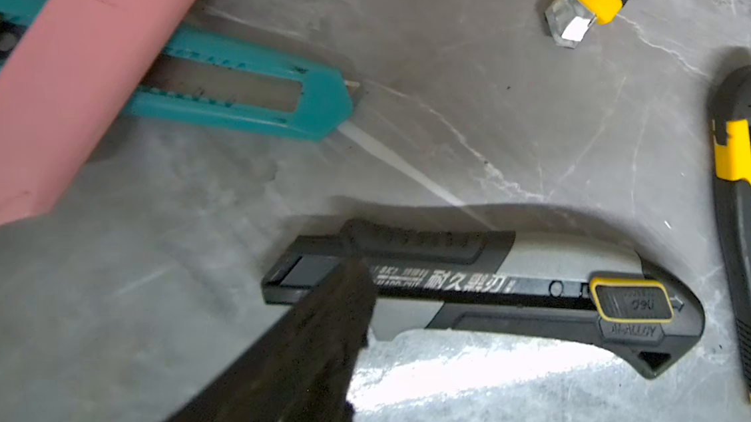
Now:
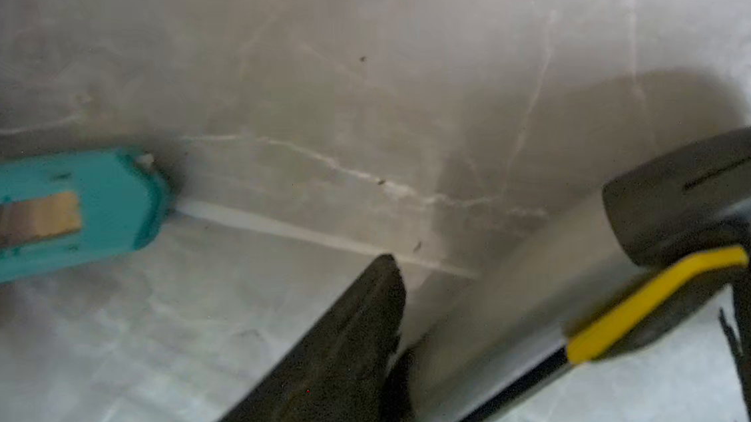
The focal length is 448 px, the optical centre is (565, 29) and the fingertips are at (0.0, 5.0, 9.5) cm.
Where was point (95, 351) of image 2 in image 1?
[185, 211]
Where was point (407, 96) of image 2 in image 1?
[523, 120]
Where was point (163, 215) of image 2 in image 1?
[335, 125]
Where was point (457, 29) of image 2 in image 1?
[564, 96]
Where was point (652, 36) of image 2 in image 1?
[648, 142]
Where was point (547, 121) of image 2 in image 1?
[588, 163]
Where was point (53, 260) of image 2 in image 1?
[257, 122]
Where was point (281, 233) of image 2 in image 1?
[403, 171]
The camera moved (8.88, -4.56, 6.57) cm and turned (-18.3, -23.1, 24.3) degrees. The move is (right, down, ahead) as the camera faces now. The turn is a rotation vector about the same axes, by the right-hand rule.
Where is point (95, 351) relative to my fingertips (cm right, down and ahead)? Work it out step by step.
In image 1: (185, 211)
Lens distortion: small
With the camera's turn undone = (185, 211) rotated by (18.3, 23.1, -24.3) degrees = (493, 114)
Disparity in x = 493 - 95 = 398 px
Pixels from centre = 493 - 565 = -72 px
Depth = (focal length × move right - pixels from centre × move ahead) / disparity = (448 × 8.88 - (-72) × 6.57) / 398 = (3978.24 - (-473.04)) / 398 = 4451.28 / 398 = 11.2 cm
Right of the camera ≈ -11.8 cm
Down from the camera ≈ 7.6 cm
Offset = (right, down, depth) - fingertips = (-11.8, 7.6, 11.2) - (0.0, 5.0, 9.5) = (-11.8, 2.6, 1.7) cm
Would the fingertips close on that exact spot? no
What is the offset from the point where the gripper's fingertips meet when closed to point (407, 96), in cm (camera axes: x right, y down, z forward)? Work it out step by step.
In image 1: (523, 120)
Lens distortion: small
With the camera's turn undone = (523, 120) rotated by (18.3, 23.1, -24.3) degrees = (716, -52)
Disparity in x = 716 - 407 = 309 px
Pixels from centre = 716 - 565 = 151 px
Depth = (focal length × move right - pixels from centre × move ahead) / disparity = (448 × 8.88 - 151 × 6.57) / 309 = (3978.24 - 992.07) / 309 = 2986.17 / 309 = 9.7 cm
Right of the camera = (x - centre x) × depth / focal length = (407 - 565) × 9.7 / 448 = -3.4 cm
Down from the camera = (y - centre y) × depth / focal length = (96 - 29) × 9.7 / 448 = 1.5 cm
Offset = (right, down, depth) - fingertips = (-3.4, 1.5, 9.7) - (0.0, 5.0, 9.5) = (-3.4, -3.5, 0.2) cm
Would the fingertips close on that exact spot? no
